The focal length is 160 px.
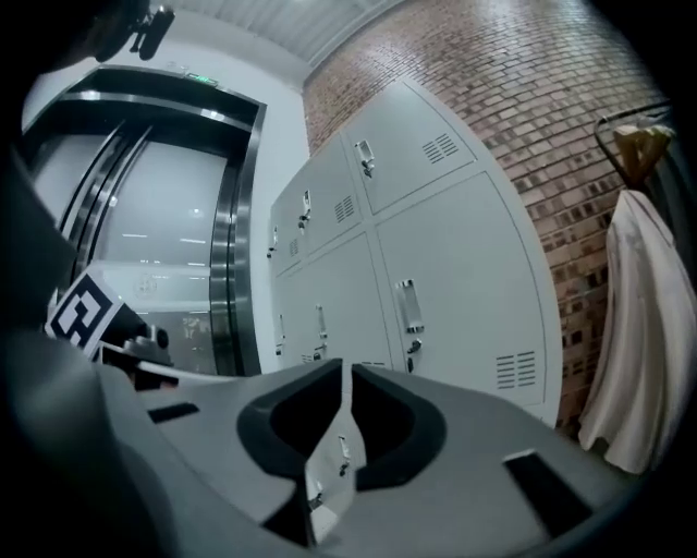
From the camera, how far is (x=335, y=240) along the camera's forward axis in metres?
0.473

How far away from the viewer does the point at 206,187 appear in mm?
821

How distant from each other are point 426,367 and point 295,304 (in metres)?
0.488

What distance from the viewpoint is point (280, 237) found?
739 millimetres

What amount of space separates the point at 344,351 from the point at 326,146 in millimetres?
729

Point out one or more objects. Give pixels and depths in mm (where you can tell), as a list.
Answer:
- dark glass doorway (164,241)
- handle (407,310): 318 mm

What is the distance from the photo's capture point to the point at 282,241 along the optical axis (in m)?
0.718

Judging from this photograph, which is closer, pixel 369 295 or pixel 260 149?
pixel 369 295

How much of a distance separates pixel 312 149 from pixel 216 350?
6.016 feet

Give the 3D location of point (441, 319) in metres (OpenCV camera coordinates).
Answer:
(0.170, 0.080, 0.271)

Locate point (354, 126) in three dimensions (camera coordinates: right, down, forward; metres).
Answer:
(0.020, -0.510, 0.448)

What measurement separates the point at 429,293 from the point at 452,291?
0.140 feet

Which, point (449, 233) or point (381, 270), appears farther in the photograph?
point (381, 270)

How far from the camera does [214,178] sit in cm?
86.9

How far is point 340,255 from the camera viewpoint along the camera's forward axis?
45.6 cm

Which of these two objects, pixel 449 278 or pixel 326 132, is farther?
pixel 326 132

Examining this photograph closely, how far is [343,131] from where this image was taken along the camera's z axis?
19.00 inches

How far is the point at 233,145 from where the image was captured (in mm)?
986
